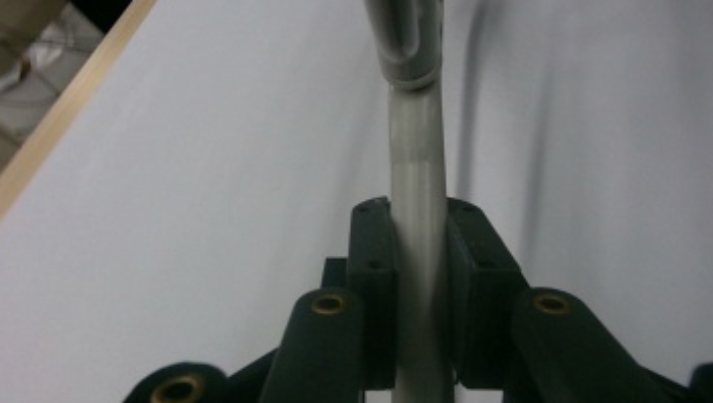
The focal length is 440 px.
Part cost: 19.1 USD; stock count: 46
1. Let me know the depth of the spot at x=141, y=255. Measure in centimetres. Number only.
28.5
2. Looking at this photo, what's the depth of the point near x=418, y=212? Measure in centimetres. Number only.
9.5
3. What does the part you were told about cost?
The part costs 19.1 USD.
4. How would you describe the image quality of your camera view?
Dim and slightly blurry
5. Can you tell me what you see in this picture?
My black gripper jaws are closed around a long pale grey rod-like object above a plain white surface with a wooden edge at the left.
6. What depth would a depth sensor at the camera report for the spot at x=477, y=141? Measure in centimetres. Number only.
23.9
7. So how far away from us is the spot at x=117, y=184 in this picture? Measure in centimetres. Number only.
33.4
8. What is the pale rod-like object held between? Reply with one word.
Jaws
